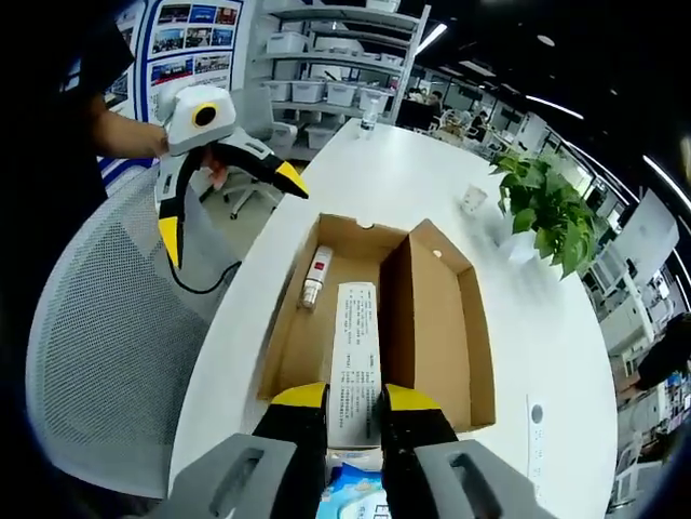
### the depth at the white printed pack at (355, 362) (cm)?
12.2 cm.

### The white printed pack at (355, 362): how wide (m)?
0.026 m.

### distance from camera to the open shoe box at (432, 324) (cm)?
28.6 cm.

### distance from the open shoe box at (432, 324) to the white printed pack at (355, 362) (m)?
0.194 m.

